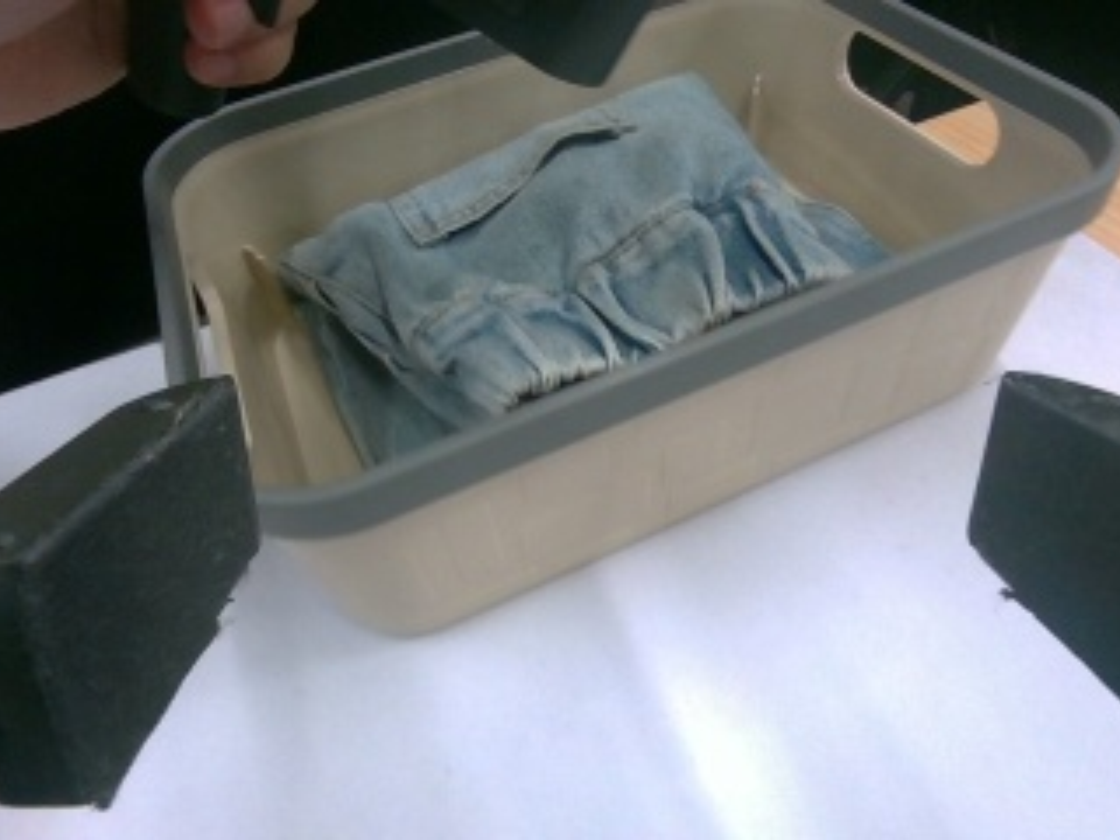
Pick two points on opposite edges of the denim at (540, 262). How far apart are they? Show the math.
Physical size ≈ 17.7 cm
Edge pixels: (321, 352), (771, 169)
Size in the image = √((771 − 321)² + (352 − 169)²) = 486 px
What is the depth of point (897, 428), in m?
0.264
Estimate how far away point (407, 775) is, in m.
0.208
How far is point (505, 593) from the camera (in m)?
0.231
